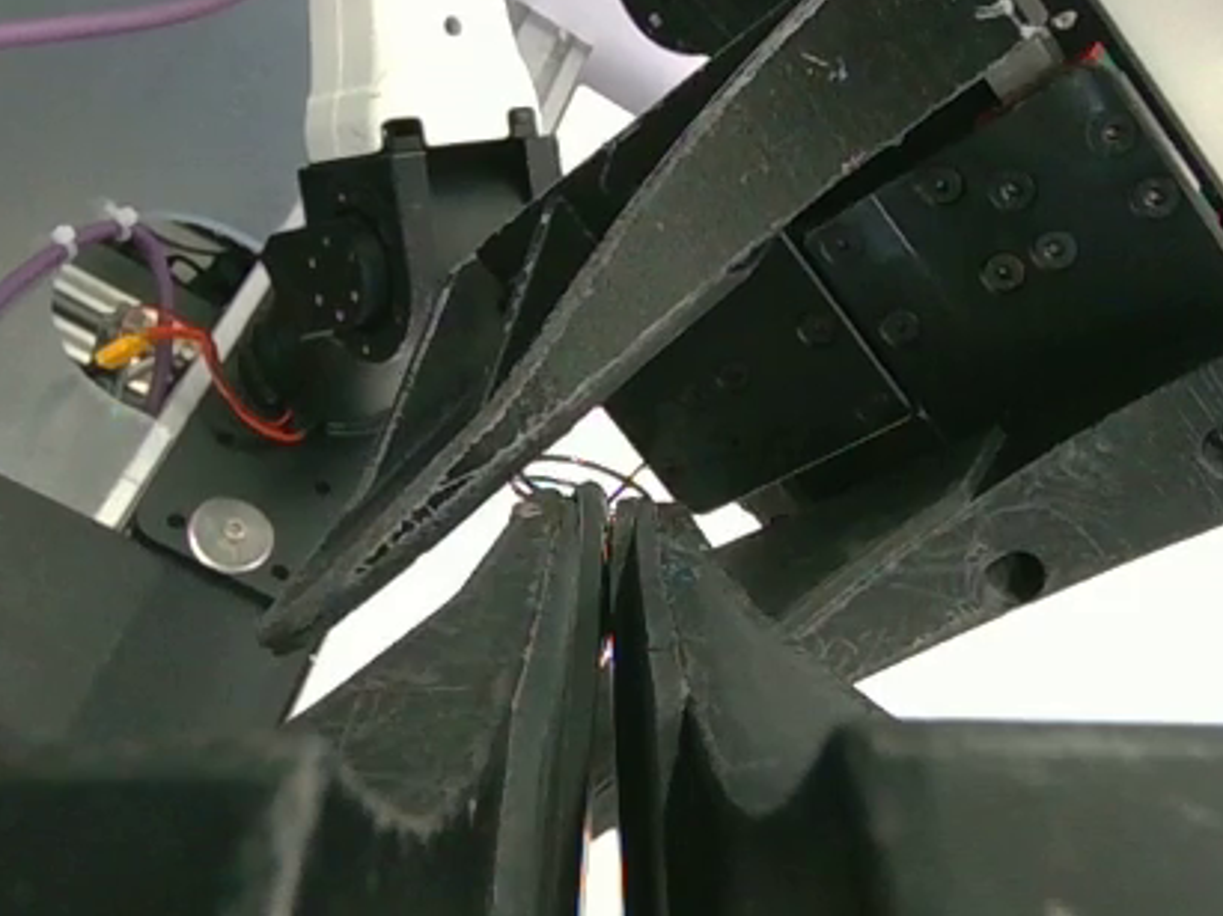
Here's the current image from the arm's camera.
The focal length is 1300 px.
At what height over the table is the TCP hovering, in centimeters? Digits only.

31

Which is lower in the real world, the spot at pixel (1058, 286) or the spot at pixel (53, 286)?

spot at pixel (53, 286)

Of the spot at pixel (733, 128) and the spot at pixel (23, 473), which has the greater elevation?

spot at pixel (733, 128)

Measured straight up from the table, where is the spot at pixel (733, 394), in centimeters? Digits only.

29

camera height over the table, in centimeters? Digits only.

43

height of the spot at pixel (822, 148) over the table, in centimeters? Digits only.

34

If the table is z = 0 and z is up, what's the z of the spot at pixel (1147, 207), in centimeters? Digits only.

36

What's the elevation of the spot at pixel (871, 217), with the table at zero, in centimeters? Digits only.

33

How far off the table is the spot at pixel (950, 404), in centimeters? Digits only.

32

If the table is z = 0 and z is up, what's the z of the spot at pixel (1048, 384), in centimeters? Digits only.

33

